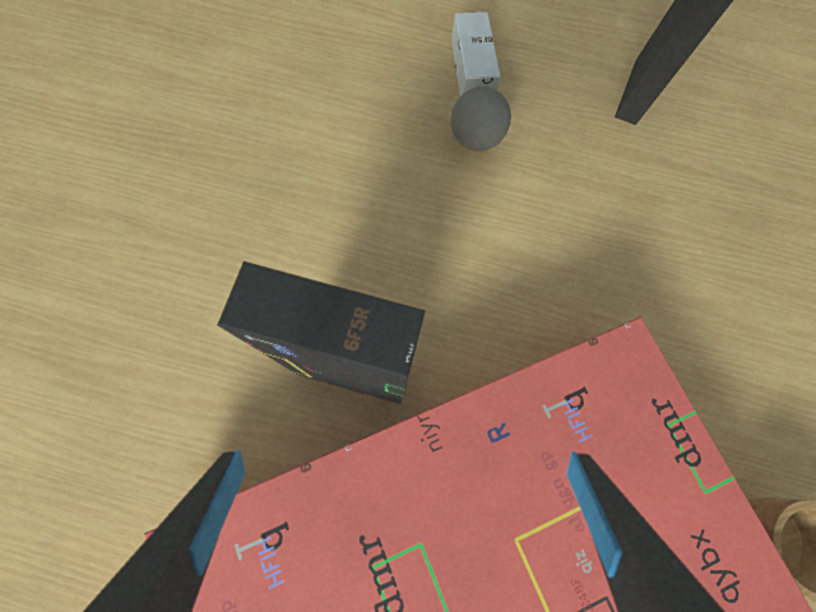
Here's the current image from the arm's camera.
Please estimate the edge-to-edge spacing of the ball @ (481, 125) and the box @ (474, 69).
0.011 metres
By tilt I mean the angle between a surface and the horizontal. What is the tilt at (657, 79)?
90°
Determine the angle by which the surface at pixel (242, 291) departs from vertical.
90°
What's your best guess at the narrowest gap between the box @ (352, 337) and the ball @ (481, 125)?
0.149 metres
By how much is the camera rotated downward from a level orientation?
74°
